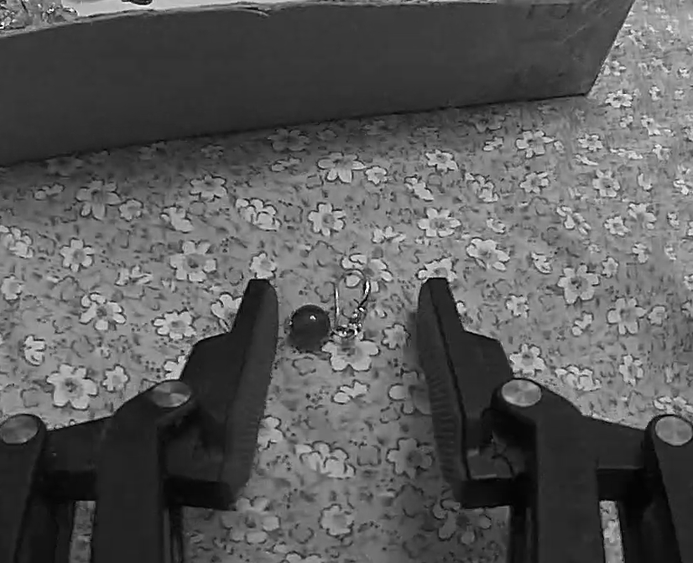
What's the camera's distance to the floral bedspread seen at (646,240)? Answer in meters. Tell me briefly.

The camera is 0.153 m from the floral bedspread seen at (646,240).

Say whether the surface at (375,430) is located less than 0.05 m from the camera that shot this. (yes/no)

No

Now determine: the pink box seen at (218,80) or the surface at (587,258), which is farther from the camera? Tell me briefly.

The surface at (587,258) is the farther one.

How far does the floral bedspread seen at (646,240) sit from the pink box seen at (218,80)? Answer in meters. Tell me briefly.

Looks like 0.144 m.

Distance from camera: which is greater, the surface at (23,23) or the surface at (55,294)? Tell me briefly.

I'd go with the surface at (23,23).

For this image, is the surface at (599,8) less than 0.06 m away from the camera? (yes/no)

No

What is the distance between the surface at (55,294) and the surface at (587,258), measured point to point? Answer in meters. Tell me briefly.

0.151 m or so.

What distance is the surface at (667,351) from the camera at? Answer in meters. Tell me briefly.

0.133 m.

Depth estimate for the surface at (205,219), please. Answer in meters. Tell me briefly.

Close to 0.133 m.

